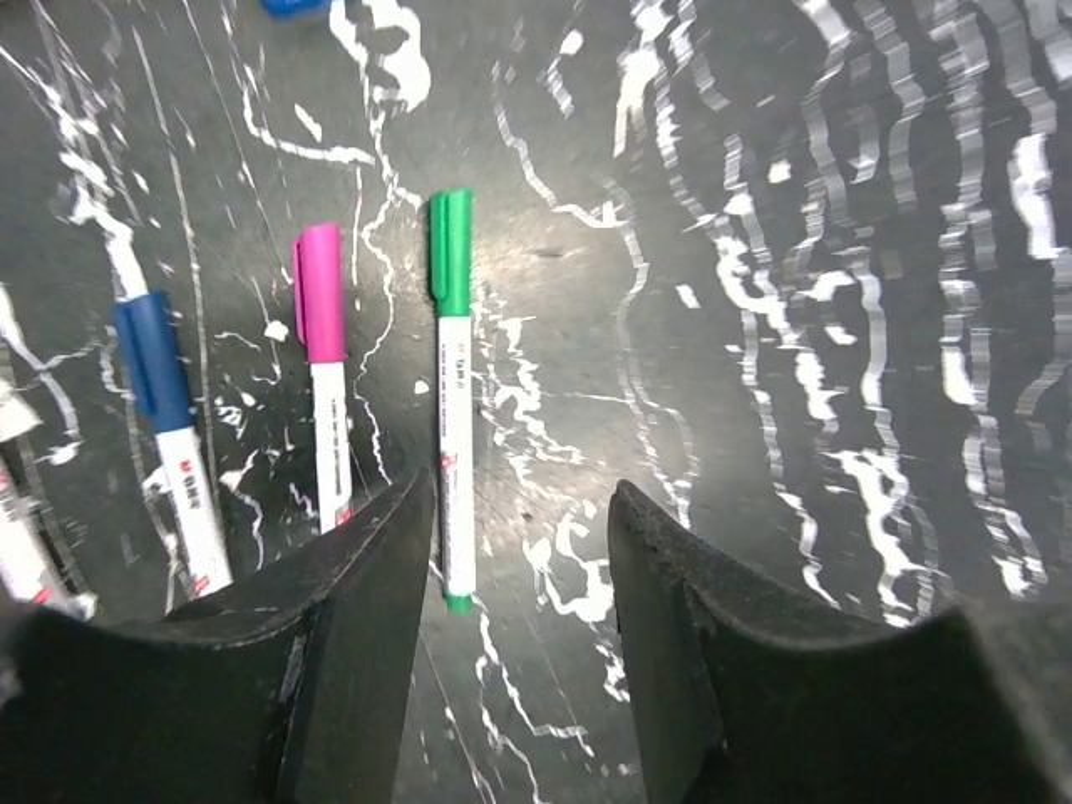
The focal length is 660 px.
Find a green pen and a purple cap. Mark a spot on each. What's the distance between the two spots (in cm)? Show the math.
Green pen: at (453, 205), depth ≈ 20.4 cm
Purple cap: at (319, 272), depth ≈ 19.6 cm
Offset in the image plane ≈ 4.5 cm
Depth offset = 20.4 - 19.6 = 0.8 cm
Total distance = √(offset in the image plane² + depth offset²) = √(4.5² + 0.8²) = 4.6 cm
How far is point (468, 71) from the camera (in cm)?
21.1
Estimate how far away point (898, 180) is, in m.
0.258
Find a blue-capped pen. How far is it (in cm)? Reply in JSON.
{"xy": [143, 327], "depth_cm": 18.6}
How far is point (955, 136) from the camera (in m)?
0.263
